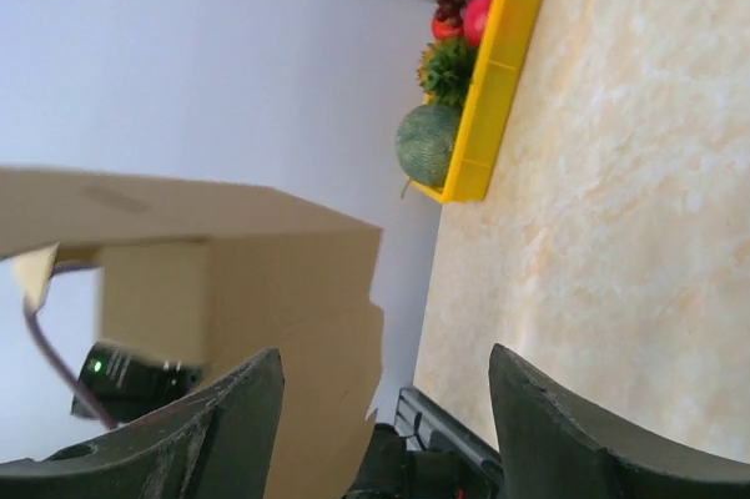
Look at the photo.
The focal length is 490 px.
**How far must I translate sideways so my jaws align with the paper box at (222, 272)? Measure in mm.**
The TCP must translate sideways to align with the paper box at (222, 272), by 62 mm left.

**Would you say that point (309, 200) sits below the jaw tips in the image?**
No.

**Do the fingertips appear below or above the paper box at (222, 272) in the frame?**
The fingertips appear below the paper box at (222, 272) in the frame.

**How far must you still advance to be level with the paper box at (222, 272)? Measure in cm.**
Measured along the approach axis, the fingertips are short of the paper box at (222, 272) by 4.2 cm.

